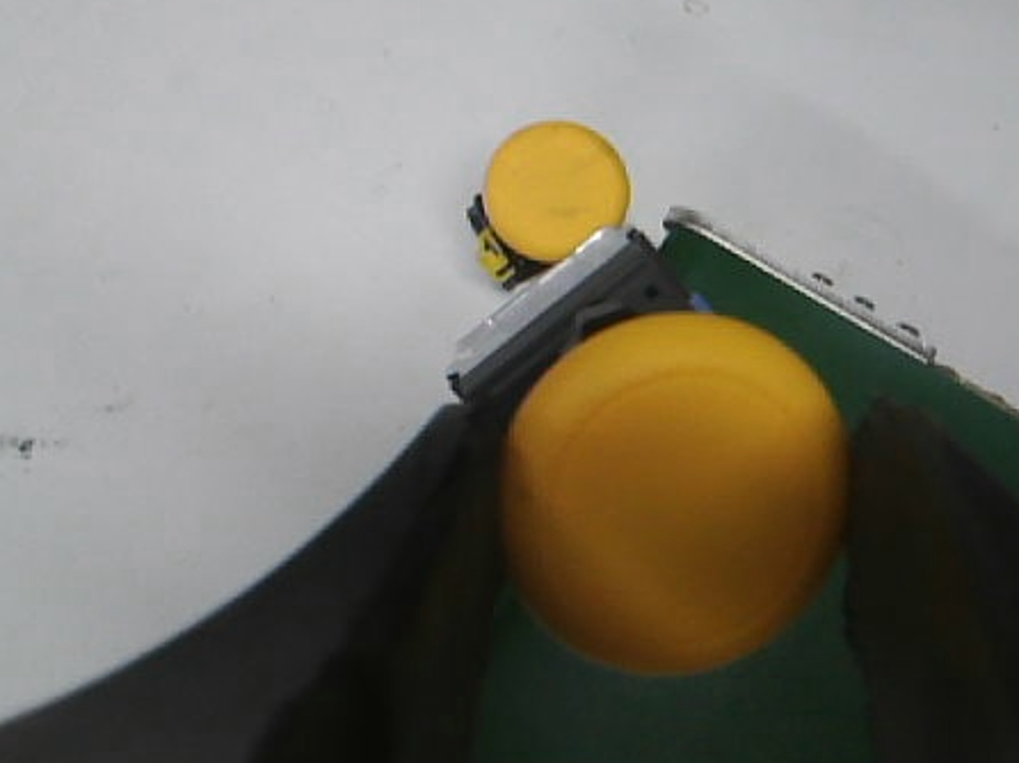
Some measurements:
width of the yellow button located at <679, 460>	4 cm
measured depth of the yellow button located at <679, 460>	12 cm
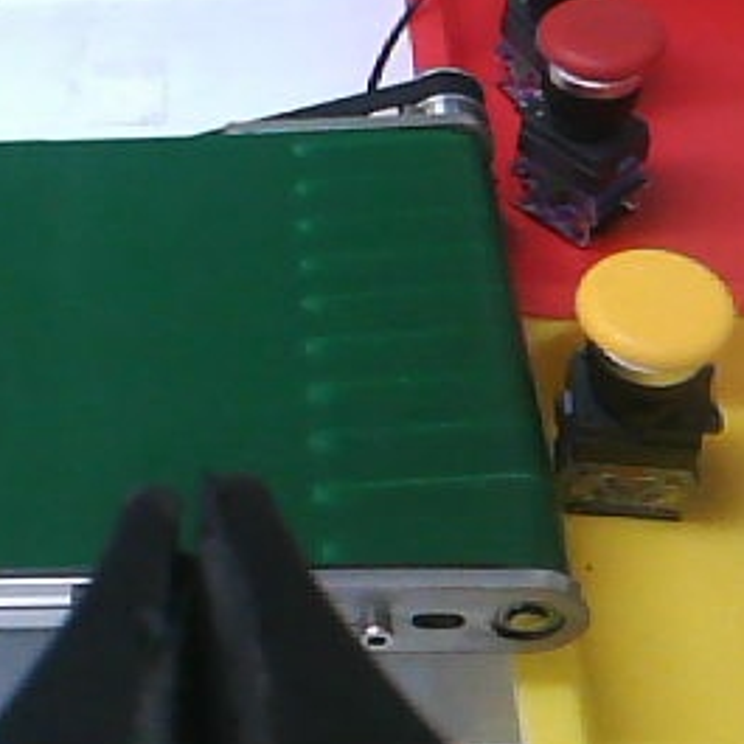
measured depth of the yellow button located at <652, 310>	34 cm
